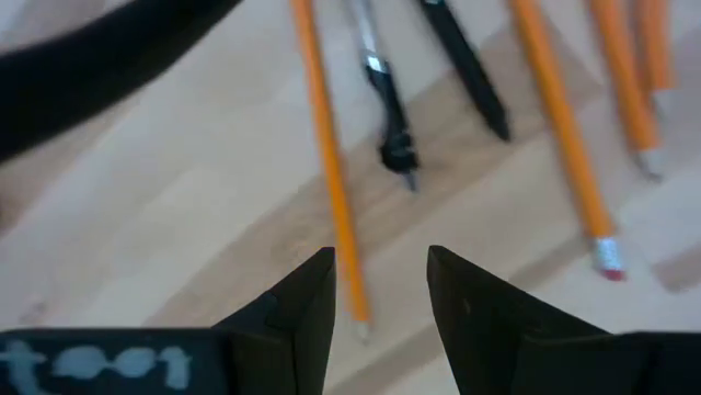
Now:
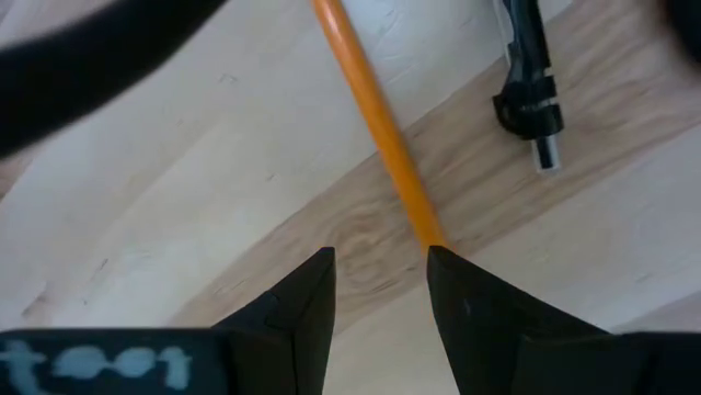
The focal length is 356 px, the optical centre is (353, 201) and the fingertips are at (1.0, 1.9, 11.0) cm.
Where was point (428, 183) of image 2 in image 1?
[350, 200]
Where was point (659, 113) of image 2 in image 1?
[479, 157]
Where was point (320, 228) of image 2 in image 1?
[269, 238]
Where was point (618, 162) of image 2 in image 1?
[457, 188]
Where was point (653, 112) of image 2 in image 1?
[475, 156]
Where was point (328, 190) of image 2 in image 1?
[275, 207]
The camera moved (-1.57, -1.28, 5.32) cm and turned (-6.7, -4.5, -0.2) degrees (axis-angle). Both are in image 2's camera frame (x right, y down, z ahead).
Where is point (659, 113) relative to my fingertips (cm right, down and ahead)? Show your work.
Same point in image 1: (479, 157)
Lens distortion: small
Without the rotation = (479, 157) rotated by (6.7, 4.5, 0.2) degrees = (515, 112)
Disparity in x = 515 − 659 = -144 px
Pixels from centre = 515 − 353 = 162 px
Depth = (focal length × move right − pixels from centre × move ahead) / disparity = (356 × (-1.57) − 162 × 5.32) / (-144) = (-558.92 − 861.84) / (-144) = -1420.76 / (-144) = 9.9 cm
Right of the camera = (x − centre x) × depth / focal length = (659 − 353) × 9.9 / 356 = 8.5 cm
Down from the camera = (y − centre y) × depth / focal length = (113 − 201) × 9.9 / 356 = -2.4 cm
Offset = (right, down, depth) − fingertips = (8.5, -2.4, 9.9) − (1.0, 1.9, 11.0) = (7.5, -4.3, -1.1) cm
If I closed now, would that point be between the fingertips? no
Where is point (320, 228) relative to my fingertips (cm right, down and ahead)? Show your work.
Same point in image 1: (269, 238)
Lens distortion: small
Without the rotation = (269, 238) rotated by (6.7, 4.5, 0.2) degrees = (298, 196)
Disparity in y = 196 − 228 = -32 px
Pixels from centre = 196 − 201 = -5 px
Depth = (focal length × move down − pixels from centre × move ahead) / disparity = (356 × (-1.28) − (-5) × 5.32) / (-32) = (-455.68 − (-26.6)) / (-32) = -429.08 / (-32) = 13.4 cm
Right of the camera = (x − centre x) × depth / focal length = (320 − 353) × 13.4 / 356 = -1.2 cm
Down from the camera = (y − centre y) × depth / focal length = (228 − 201) × 13.4 / 356 = 1.0 cm
Offset = (right, down, depth) − fingertips = (-1.2, 1.0, 13.4) − (1.0, 1.9, 11.0) = (-2.2, -0.9, 2.4) cm
If I closed now, would that point be between the fingertips? no
